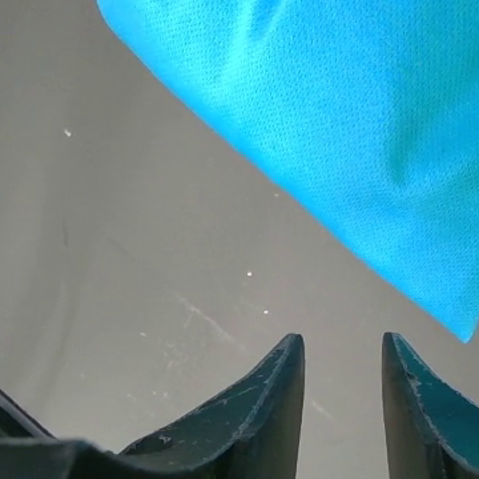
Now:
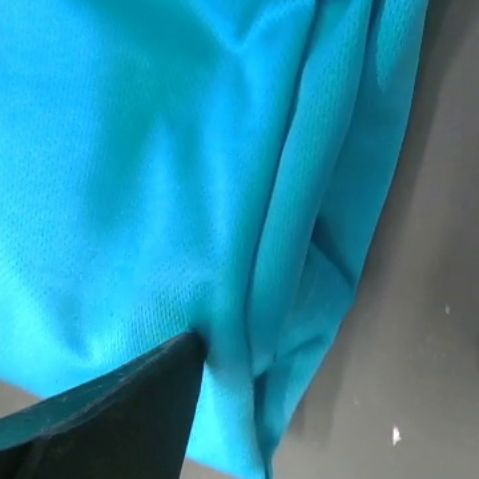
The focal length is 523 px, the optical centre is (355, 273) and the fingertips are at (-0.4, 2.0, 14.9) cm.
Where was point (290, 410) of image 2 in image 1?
out of view
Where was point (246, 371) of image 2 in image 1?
out of view
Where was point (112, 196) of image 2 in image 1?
out of view
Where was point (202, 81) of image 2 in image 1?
out of view
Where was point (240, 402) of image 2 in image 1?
out of view
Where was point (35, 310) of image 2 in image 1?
[381, 126]
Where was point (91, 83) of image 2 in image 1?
out of view
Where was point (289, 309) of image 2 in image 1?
out of view
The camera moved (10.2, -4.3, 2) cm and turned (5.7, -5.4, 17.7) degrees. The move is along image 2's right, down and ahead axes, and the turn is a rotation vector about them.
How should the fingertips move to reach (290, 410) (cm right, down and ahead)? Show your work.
Same point in image 1: out of view, so can't triangulate
Estimated depth ≈ 17.8 cm
Right of the camera = (x - centre x) * depth / focal length = (290 - 355) * 17.8 / 523 = -2.2 cm
Down from the camera = (y - centre y) * depth / focal length = (410 - 273) * 17.8 / 523 = 4.7 cm
Offset = (right, down, depth) - fingertips = (-2.2, 4.7, 17.8) - (-0.4, 2.0, 14.9) = (-1.8, 2.7, 2.9) cm
Between the fingers? no
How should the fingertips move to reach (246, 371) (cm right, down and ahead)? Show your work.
Same point in image 1: out of view, so can't triangulate
Estimated depth ≈ 14.1 cm
Right of the camera = (x - centre x) * depth / focal length = (246 - 355) * 14.1 / 523 = -2.9 cm
Down from the camera = (y - centre y) * depth / focal length = (371 - 273) * 14.1 / 523 = 2.6 cm
Offset = (right, down, depth) - fingertips = (-2.9, 2.6, 14.1) - (-0.4, 2.0, 14.9) = (-2.5, 0.6, -0.8) cm
Between the fingers? maybe
